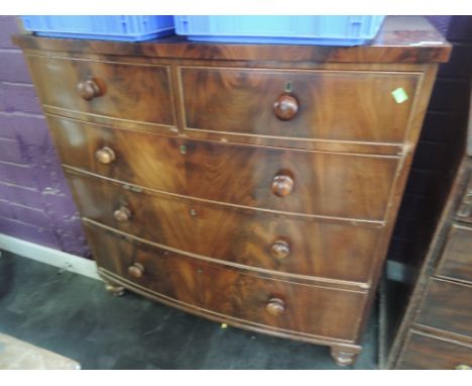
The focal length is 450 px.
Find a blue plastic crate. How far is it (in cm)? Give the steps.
Position in the image: (281, 29)
Edges: (177, 27), (378, 29)
Size in the image = √((378 − 177)² + (29 − 27)²) = 201 px
Real size ≈ 43.9 cm
Distance from the camera = focal length × real size / size in the image = 450 × 43.9 / 201 = 98.3 cm
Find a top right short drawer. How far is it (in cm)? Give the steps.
Position in the image: (300, 103)
Edges: (183, 99), (413, 105)
Size in the image = √((413 − 183)² + (105 − 99)²) = 230 px
Real size ≈ 52.9 cm
Distance from the camera = focal length × real size / size in the image = 450 × 52.9 / 230 = 103.5 cm
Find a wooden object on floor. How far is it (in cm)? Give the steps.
Position in the image: (241, 169)
Edges: (53, 135), (401, 193)
Size in the image = √((401 − 53)² + (193 − 135)²) = 353 px
Real size ≈ 93.6 cm
Distance from the camera = focal length × real size / size in the image = 450 × 93.6 / 353 = 119.3 cm
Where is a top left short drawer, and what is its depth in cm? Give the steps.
Position in the image: (105, 89)
Edges: (32, 76), (171, 99)
Size in the image = √((171 − 32)² + (99 − 76)²) = 141 px
Real size ≈ 37.5 cm
Distance from the camera = focal length × real size / size in the image = 450 × 37.5 / 141 = 119.7 cm
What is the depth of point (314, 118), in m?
1.05
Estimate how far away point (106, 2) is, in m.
1.05
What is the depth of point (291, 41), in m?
1.00
